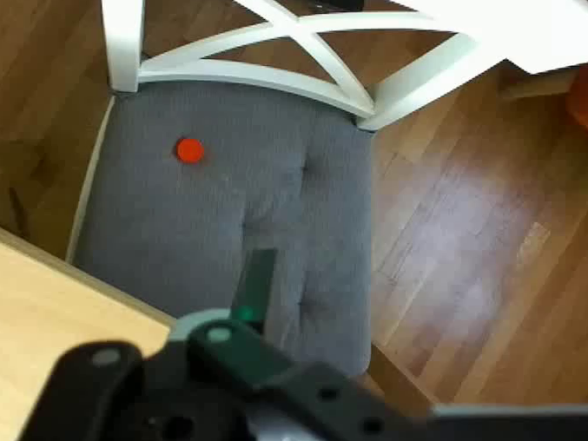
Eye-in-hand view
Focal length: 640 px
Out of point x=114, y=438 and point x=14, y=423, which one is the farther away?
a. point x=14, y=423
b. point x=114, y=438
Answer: a
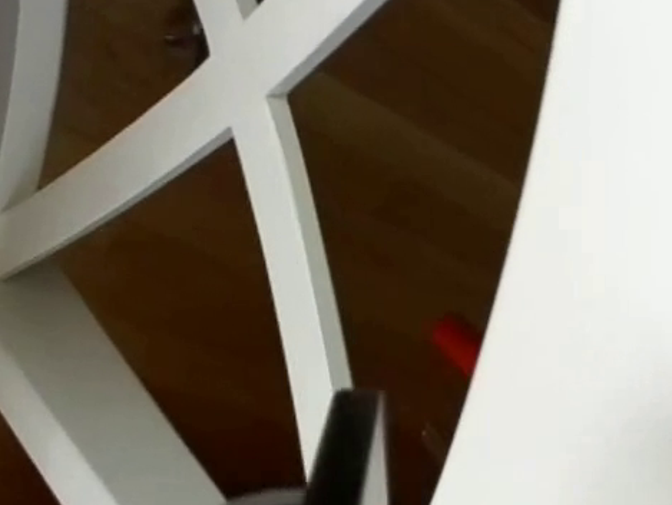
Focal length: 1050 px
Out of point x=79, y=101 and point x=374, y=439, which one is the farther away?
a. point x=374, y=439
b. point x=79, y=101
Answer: b
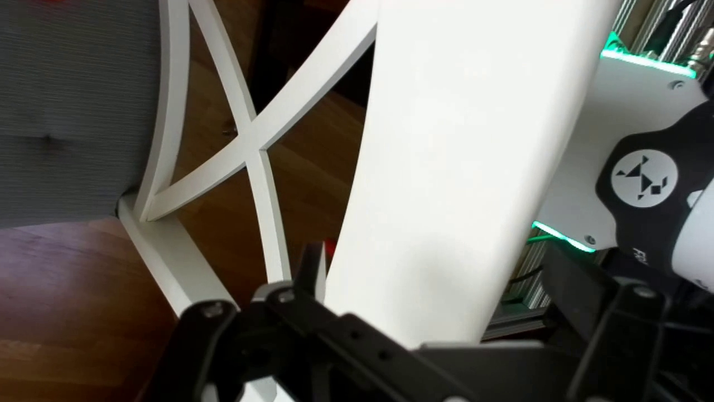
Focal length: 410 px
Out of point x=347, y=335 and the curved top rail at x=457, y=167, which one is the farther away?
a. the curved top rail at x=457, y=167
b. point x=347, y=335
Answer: a
